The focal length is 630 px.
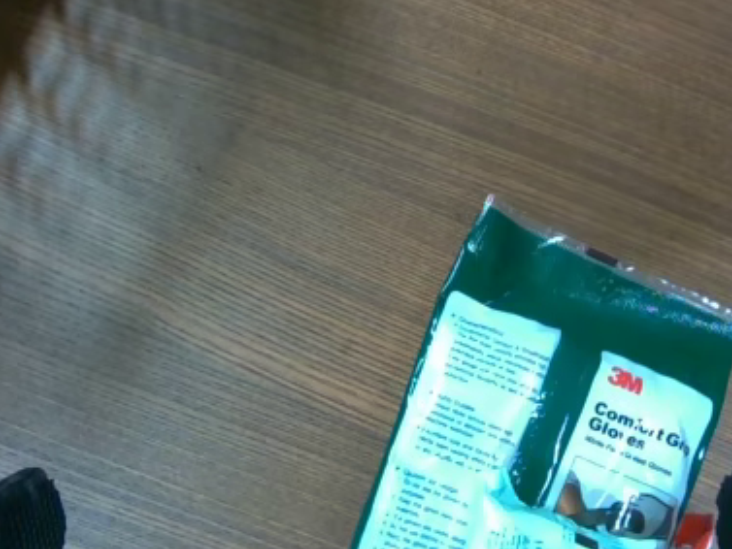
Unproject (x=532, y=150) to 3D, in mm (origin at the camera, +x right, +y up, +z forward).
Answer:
(80, 60, 301)

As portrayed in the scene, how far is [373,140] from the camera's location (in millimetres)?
298

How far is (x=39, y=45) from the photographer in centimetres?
29.9

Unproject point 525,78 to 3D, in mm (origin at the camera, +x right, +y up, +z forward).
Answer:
(78, 96, 307)

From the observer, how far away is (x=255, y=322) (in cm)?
27.9

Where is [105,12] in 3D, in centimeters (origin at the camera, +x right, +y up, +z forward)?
(-12.3, 12.4, 30.4)

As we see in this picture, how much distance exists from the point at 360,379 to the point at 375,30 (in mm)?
169

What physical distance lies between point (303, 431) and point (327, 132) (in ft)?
0.45

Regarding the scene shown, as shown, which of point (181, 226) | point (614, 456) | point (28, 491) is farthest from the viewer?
point (181, 226)

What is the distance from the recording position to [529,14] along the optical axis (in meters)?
0.31

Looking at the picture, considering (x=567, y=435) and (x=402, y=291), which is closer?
(x=567, y=435)

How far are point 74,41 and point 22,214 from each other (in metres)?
0.09

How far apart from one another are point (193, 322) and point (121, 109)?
105 mm

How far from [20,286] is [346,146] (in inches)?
6.14

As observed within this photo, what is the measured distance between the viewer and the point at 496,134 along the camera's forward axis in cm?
30.1

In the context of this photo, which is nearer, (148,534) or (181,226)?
(148,534)

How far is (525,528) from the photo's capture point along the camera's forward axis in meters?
0.23

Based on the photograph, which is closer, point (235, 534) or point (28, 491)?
point (28, 491)

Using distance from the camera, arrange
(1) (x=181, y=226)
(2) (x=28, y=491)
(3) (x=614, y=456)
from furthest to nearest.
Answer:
(1) (x=181, y=226)
(3) (x=614, y=456)
(2) (x=28, y=491)

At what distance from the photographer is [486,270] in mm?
276

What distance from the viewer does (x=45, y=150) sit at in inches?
11.41

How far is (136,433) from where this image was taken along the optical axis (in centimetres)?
26.9

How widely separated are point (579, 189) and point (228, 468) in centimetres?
20.4
